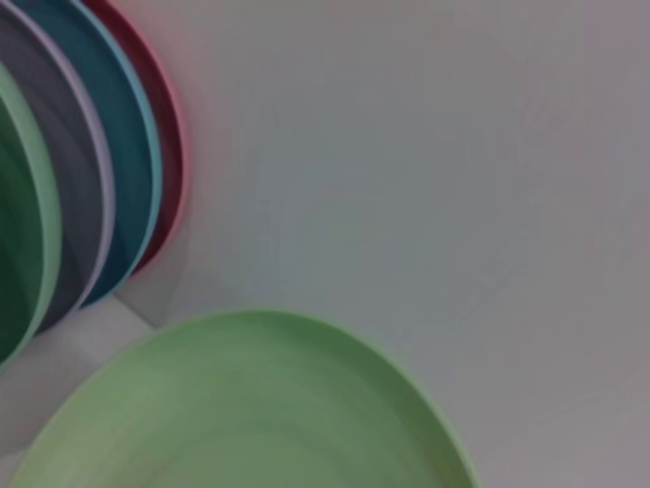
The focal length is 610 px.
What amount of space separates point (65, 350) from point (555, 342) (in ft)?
0.970

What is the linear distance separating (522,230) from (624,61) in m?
0.091

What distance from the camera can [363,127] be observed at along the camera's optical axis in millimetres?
329

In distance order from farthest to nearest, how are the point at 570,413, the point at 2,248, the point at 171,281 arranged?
1. the point at 171,281
2. the point at 570,413
3. the point at 2,248

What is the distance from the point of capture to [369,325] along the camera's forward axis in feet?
1.220

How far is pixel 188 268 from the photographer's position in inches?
16.13

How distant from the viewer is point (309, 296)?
38.1 cm

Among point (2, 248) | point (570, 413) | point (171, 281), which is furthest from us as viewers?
point (171, 281)

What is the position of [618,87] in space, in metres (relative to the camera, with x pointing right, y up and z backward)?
(0.129, 0.071, -0.280)

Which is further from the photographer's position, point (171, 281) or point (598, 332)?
point (171, 281)

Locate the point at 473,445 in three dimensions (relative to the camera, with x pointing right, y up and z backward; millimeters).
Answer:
(85, -121, -373)

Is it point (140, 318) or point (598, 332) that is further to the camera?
point (140, 318)

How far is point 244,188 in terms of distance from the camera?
36.9 cm

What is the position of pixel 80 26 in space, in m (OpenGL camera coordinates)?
(-0.130, 0.113, -0.321)

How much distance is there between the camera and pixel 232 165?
366 mm

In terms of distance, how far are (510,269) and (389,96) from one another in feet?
0.364

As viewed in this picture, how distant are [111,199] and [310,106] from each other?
0.375ft

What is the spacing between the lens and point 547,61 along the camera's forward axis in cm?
28.7

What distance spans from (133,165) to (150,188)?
1.5cm

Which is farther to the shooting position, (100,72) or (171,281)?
(171,281)

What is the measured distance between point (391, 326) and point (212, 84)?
0.174 metres

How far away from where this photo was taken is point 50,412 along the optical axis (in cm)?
35.9

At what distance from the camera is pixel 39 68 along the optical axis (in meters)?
0.295
